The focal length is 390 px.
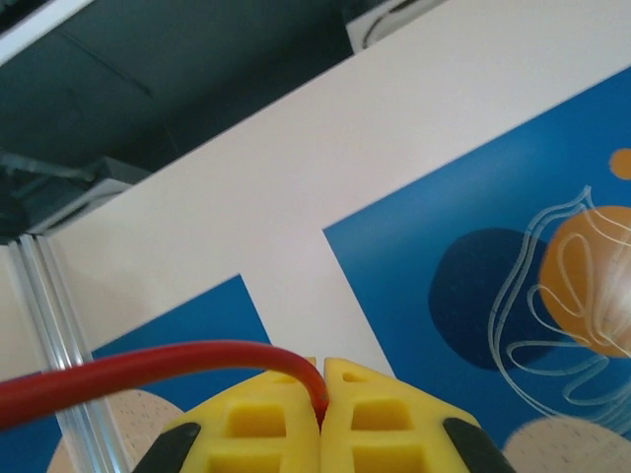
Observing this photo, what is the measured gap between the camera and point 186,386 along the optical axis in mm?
511

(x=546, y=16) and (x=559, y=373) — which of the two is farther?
(x=546, y=16)

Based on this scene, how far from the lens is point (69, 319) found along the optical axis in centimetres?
54.5

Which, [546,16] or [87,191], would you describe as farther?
[87,191]

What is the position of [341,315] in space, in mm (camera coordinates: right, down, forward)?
(31, 98, 477)

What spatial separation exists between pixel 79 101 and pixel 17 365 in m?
2.09

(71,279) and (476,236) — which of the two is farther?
(71,279)

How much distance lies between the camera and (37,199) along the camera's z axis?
2482mm

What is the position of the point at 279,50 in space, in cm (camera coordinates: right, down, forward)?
(-24.5, -124.2, 258.6)

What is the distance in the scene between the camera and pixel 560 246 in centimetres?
43.2

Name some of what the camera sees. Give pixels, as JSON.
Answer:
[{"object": "red cable", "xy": [148, 367]}]

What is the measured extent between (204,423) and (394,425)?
35 mm

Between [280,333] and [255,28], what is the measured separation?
2.31 meters

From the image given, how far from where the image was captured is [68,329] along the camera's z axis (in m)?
0.54

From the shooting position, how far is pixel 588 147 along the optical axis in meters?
0.43

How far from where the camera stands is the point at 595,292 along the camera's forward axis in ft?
1.38

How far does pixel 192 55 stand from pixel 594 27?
226.5cm

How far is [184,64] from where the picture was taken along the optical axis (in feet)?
7.56
